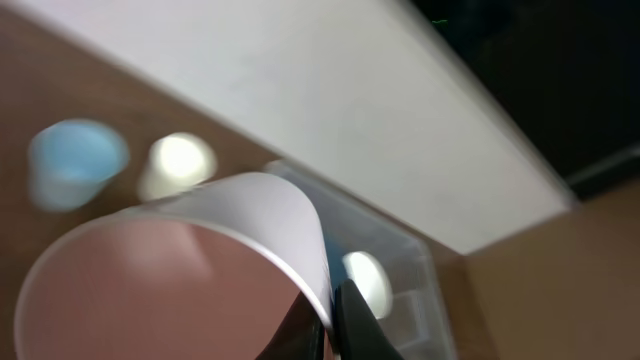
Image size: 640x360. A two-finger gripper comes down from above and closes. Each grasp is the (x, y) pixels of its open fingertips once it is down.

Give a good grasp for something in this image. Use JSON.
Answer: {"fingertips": [[23, 154], [116, 183]]}

